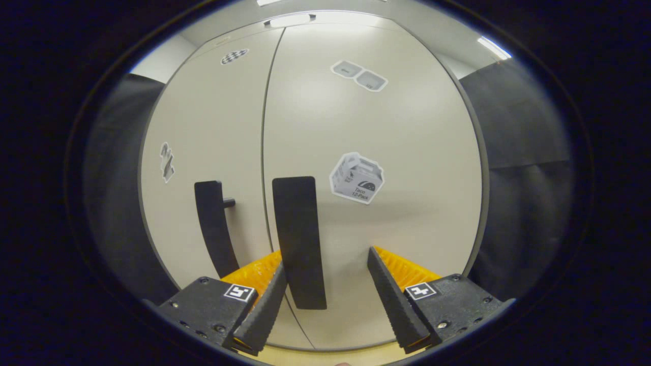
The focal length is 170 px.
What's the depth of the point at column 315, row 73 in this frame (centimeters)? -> 13.7 cm
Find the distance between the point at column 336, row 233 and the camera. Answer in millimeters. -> 144 mm
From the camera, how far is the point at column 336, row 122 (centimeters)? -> 13.9 cm
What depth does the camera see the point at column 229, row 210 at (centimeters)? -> 14.6 cm
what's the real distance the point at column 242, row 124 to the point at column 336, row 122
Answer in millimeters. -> 98 mm
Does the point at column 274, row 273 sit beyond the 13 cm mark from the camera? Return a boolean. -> False
